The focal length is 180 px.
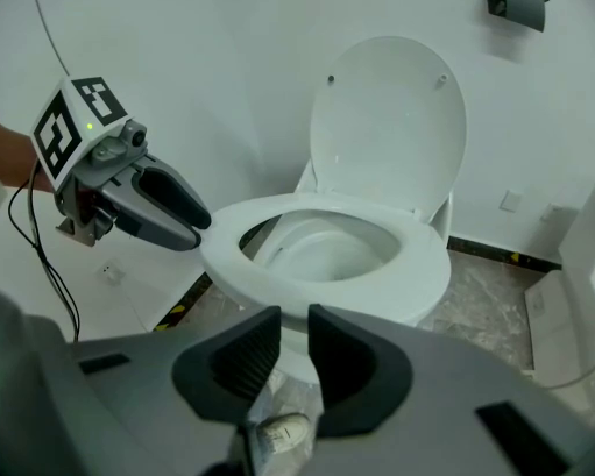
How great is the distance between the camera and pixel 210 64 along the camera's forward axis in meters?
0.49

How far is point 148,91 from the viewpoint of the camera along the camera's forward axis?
0.36 m

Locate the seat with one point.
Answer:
[405, 271]

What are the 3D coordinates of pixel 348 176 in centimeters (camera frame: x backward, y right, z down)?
(-45.4, 14.2, -16.8)

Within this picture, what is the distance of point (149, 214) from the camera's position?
11.6 cm

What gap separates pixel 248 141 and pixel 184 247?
0.91m

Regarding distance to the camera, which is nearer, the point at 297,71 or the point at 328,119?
the point at 328,119

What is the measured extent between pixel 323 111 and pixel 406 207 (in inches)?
13.01

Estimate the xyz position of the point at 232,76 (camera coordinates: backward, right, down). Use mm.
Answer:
(-612, -315, -777)

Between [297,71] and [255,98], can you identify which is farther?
[255,98]

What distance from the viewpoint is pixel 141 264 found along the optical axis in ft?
1.69

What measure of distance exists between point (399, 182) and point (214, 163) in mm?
758

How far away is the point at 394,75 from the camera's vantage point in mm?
255

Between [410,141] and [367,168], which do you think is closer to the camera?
[410,141]

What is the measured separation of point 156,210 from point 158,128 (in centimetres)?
62.6

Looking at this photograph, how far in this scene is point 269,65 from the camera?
1.842ft

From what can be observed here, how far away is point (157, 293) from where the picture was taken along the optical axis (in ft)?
1.92

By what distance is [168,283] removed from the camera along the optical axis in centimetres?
62.3
